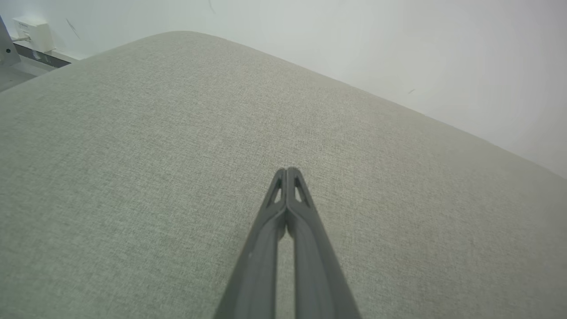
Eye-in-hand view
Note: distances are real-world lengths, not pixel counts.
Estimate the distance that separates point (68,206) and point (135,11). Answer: 70.0 centimetres
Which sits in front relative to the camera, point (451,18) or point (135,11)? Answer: point (451,18)
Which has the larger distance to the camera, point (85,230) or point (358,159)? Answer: point (358,159)
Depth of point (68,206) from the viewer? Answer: 14.1 centimetres
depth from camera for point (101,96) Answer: 21.3 centimetres
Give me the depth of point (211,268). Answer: 14.3 centimetres
